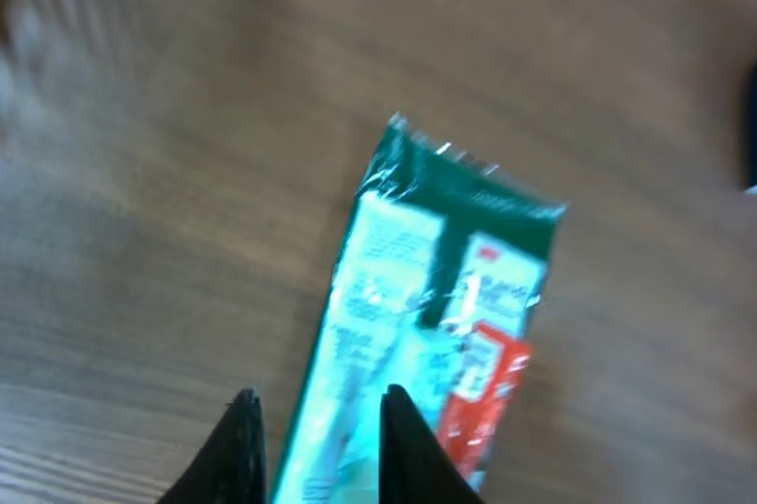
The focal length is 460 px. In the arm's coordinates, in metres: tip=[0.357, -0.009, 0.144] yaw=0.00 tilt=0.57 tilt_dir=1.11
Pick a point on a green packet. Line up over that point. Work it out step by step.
Green packet: pixel (440, 268)
Going straight down, the gripper lands at: (250, 328)
Gap right in the picture ≈ 0.107 m
Gap up in the picture ≈ 0.034 m
Picture right, in the arm's axes = (cos(yaw), sin(yaw)) = (cos(0.00), sin(0.00)) = (1.000, 0.000)
Picture up, in the arm's axes = (-sin(yaw), cos(yaw)) = (0.000, 1.000)
Move = gap right · picture right + gap up · picture up = 0.107 · (1.000, 0.000) + 0.034 · (0.000, 1.000) = (0.107, 0.034) m
Goal = tip + move = (0.357, -0.009) + (0.107, 0.034) = (0.464, 0.025) m
Length of the move = √(0.107² + 0.034²) = 0.112 m
Lined up before the move (within 0.02 m)? 0.112 ≥ 0.02, so no
